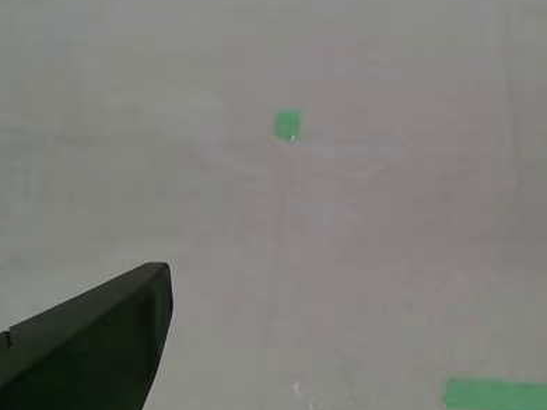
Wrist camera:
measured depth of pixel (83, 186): 0.396 m
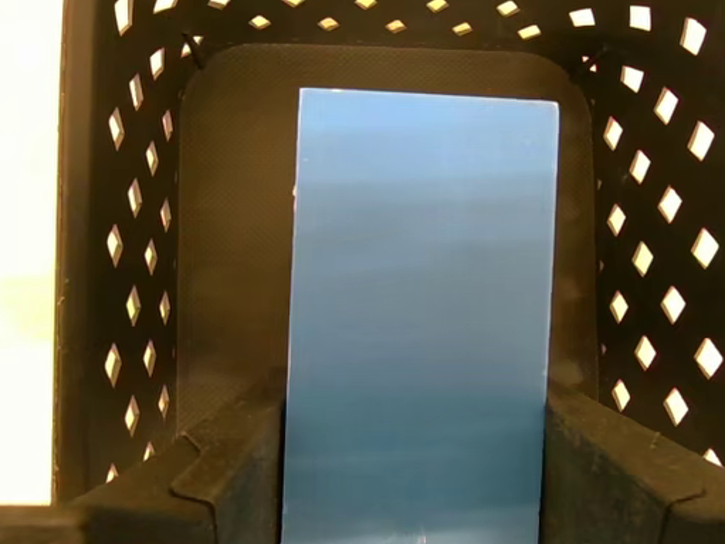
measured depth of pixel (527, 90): 0.169 m
